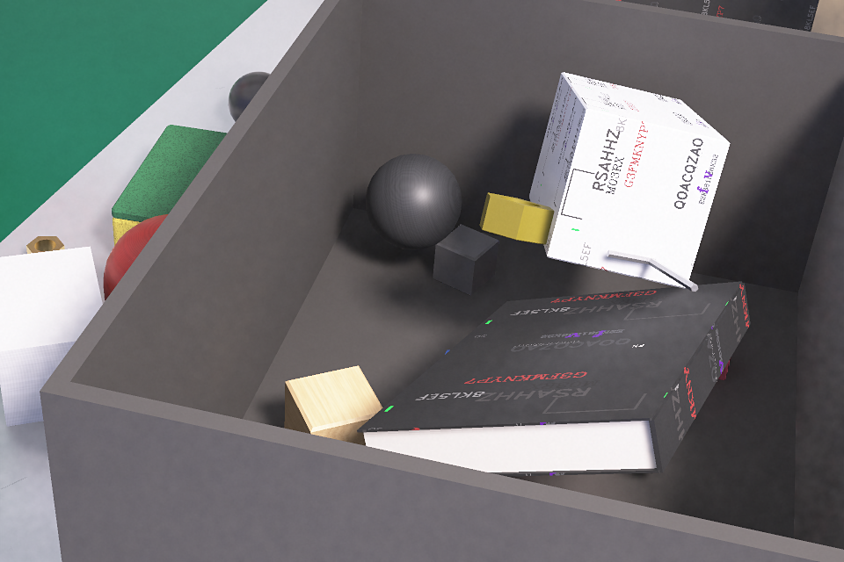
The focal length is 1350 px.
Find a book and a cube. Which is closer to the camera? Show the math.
Book: at (571, 384), depth ≈ 54.0 cm
Cube: at (465, 259), depth ≈ 79.1 cm
Compare the depths: 54.0 < 79.1
Closer to the camera: book
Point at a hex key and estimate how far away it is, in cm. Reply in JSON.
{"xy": [655, 265], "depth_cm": 62.9}
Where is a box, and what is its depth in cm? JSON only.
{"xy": [626, 177], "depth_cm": 63.2}
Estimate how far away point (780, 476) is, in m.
0.697
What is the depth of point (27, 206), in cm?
229.1
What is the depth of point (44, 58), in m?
2.721
